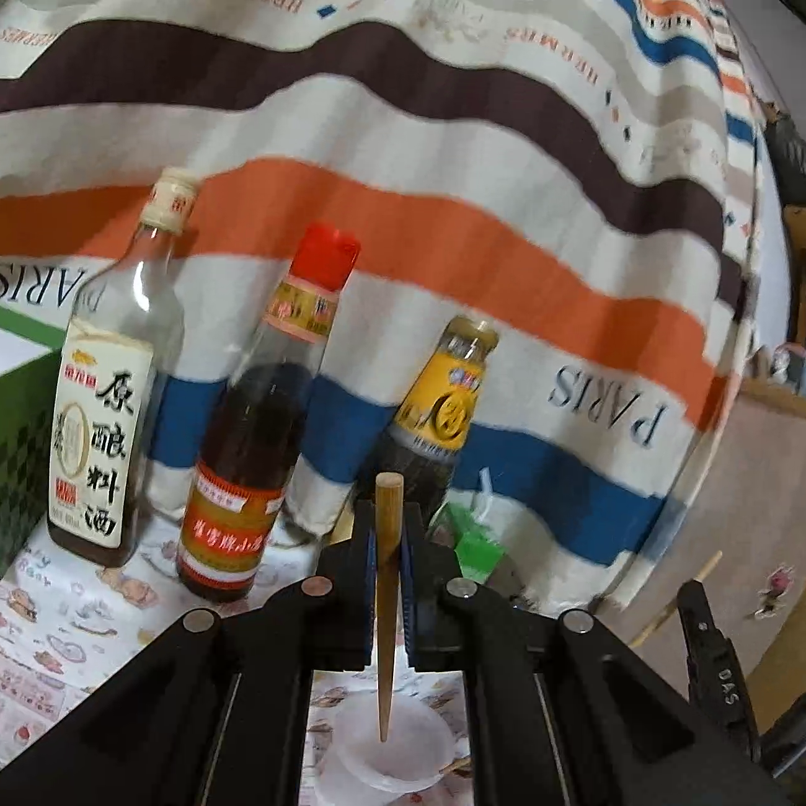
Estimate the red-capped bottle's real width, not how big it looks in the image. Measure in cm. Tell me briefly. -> The real width of the red-capped bottle is roughly 5.2 centimetres.
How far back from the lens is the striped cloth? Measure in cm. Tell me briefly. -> In camera coordinates, the striped cloth has a depth of 21.0 centimetres.
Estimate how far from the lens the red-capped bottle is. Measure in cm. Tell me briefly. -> Looking through the camera, the red-capped bottle is about 21.4 centimetres away.
